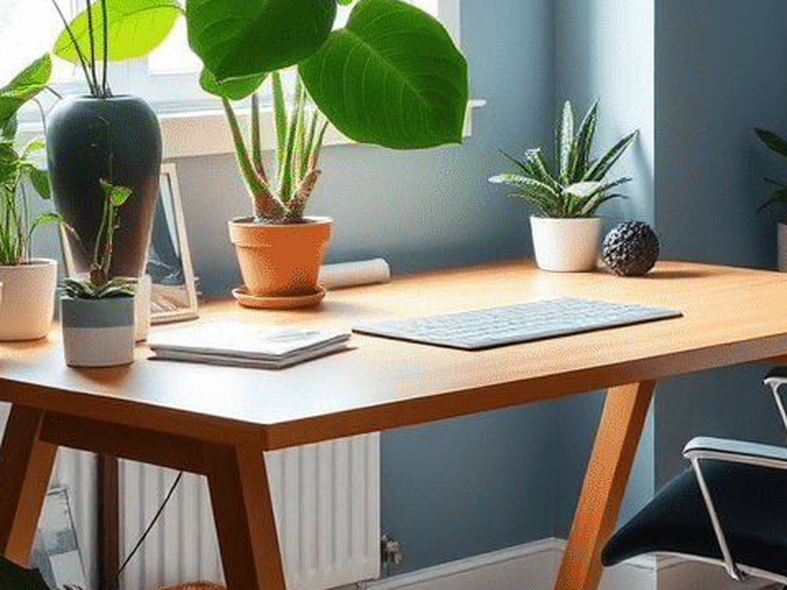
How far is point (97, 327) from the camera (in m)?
3.12
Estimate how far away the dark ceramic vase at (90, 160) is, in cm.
326.4
